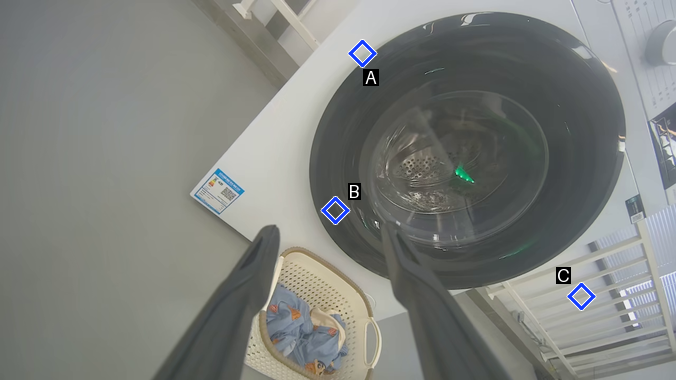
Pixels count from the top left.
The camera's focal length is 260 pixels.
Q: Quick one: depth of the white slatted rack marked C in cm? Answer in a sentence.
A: The white slatted rack marked C lies at roughly 141.1 centimetres from the camera.
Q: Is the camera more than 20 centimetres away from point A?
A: yes
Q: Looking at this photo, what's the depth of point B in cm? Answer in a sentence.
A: From the viewpoint of this photo, point B is 46.9 centimetres away.
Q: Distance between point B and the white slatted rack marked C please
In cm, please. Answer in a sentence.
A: The real-world distance between point B and the white slatted rack marked C is approximately 178.0 centimetres.
